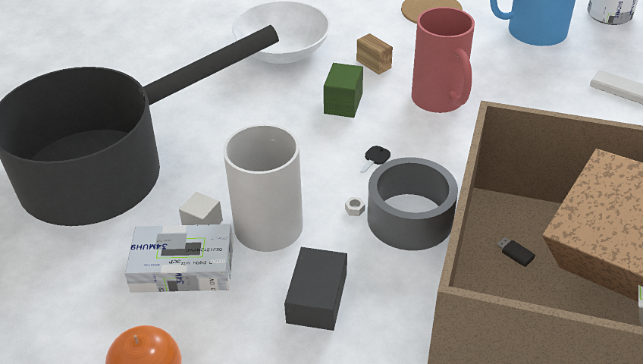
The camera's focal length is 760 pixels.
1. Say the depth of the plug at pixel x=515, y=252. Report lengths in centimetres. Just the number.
77.7
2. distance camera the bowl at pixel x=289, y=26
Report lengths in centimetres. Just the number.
109.9
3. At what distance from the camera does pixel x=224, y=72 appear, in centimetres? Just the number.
103.8
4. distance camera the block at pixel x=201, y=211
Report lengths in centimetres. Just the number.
80.0
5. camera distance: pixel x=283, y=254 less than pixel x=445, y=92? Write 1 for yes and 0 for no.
1
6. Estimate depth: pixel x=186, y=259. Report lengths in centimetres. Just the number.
75.3
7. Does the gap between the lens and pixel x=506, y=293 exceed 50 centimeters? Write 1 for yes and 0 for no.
1
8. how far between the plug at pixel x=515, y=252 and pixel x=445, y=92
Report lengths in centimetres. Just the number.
25.2
